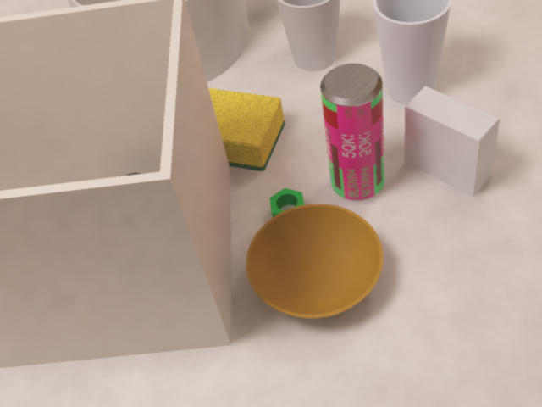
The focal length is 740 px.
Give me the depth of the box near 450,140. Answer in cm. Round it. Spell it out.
Sixty-seven centimetres

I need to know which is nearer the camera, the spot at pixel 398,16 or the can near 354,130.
The can near 354,130

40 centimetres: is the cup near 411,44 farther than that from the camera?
Yes

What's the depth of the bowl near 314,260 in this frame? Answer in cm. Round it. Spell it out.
Sixty-eight centimetres

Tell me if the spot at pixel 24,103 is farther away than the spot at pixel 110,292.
Yes

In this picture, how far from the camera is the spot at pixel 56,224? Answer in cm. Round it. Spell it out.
Fifty centimetres

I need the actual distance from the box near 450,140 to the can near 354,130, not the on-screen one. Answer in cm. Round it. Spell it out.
Ten centimetres

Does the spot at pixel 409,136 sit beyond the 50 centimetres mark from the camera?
Yes

